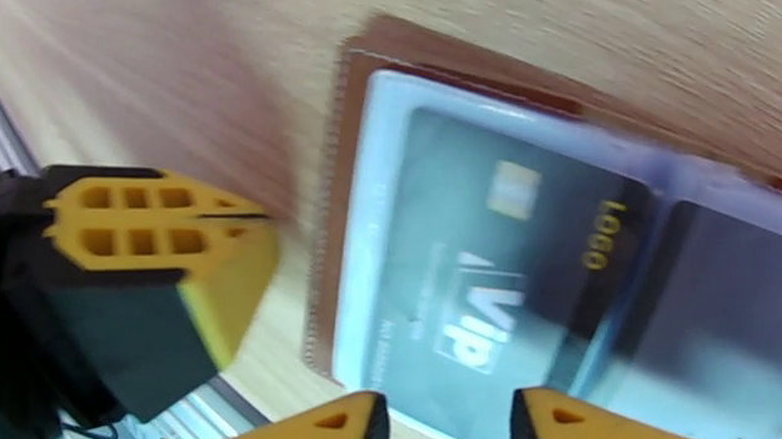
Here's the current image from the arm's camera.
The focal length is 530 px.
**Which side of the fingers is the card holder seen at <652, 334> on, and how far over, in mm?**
Right by 42mm

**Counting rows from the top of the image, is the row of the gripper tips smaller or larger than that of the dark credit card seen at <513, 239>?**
Larger

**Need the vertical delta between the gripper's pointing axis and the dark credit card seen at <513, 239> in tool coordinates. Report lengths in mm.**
Up by 17mm

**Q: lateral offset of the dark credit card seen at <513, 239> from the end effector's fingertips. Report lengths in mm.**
Right by 12mm

